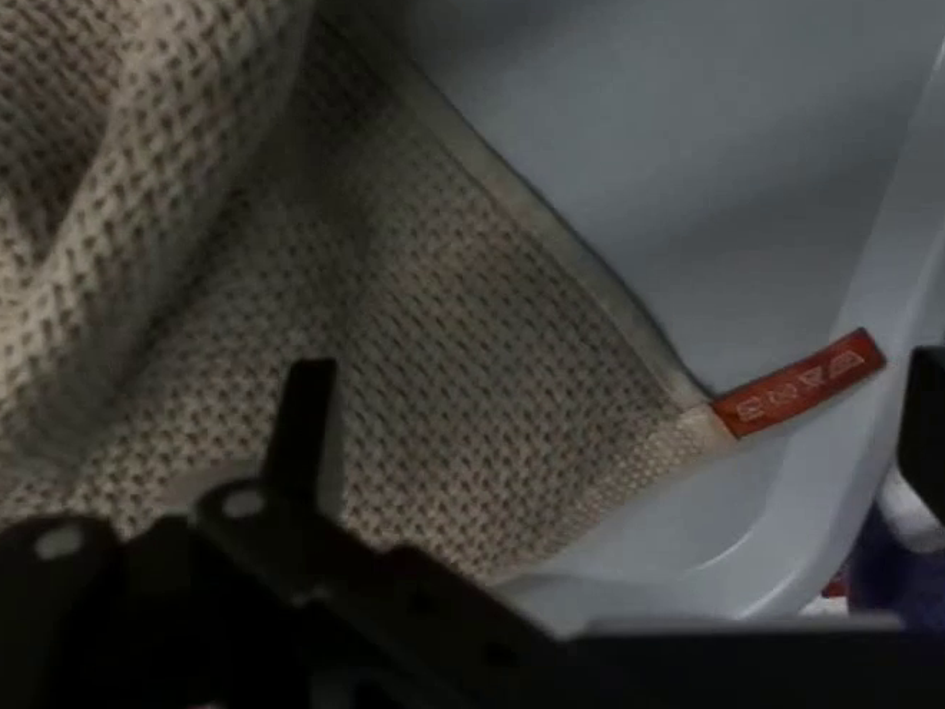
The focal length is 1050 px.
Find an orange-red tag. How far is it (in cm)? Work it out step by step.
Pixel: (769, 400)
Opposite edges: (725, 423), (877, 347)
Size in the image = sqrt((877 - 725)^2 + (423 - 347)^2) = 170 px
Actual size: about 4.4 cm
Depth = focal length * actual size / size in the image = 1050 * 4.4 / 170 = 27.2 cm
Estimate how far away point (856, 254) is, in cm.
26.8
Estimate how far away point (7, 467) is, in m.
0.202
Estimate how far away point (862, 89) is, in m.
0.248
